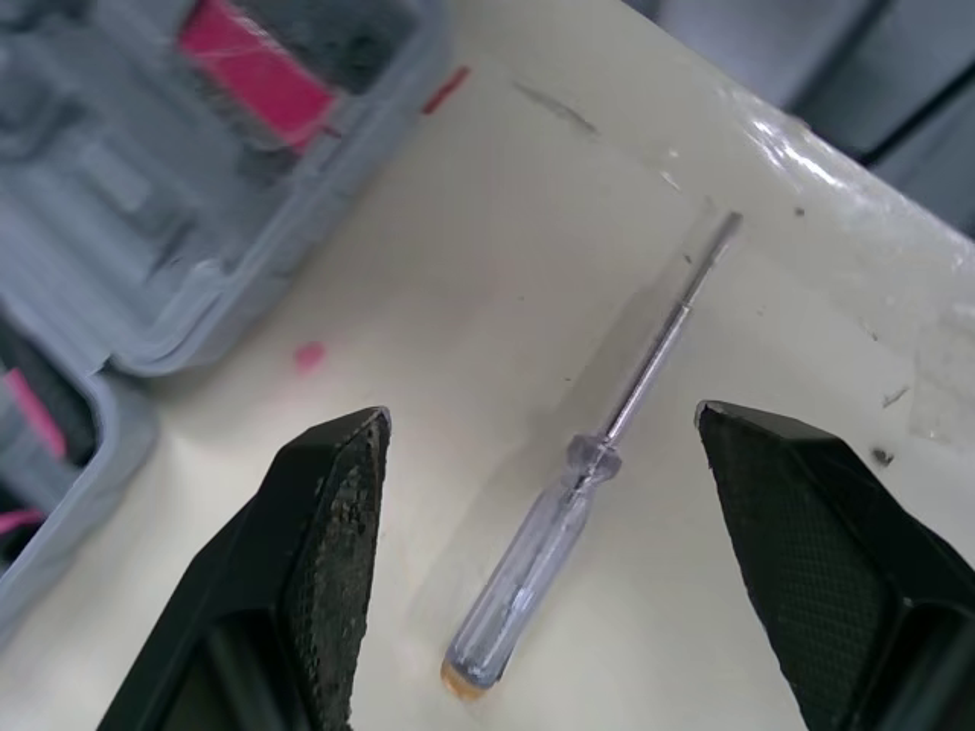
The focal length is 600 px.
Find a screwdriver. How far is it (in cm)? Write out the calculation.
Location: (479, 654)
Edges: (456, 694), (729, 213)
Size in the image = √((729 − 456)² + (694 − 213)²) = 553 px
True size ≈ 14.0 cm
Distance = focal length × true size / size in the image = 600 × 14.0 / 553 = 15.2 cm
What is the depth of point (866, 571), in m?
0.061
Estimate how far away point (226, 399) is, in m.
0.161
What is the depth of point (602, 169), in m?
0.153
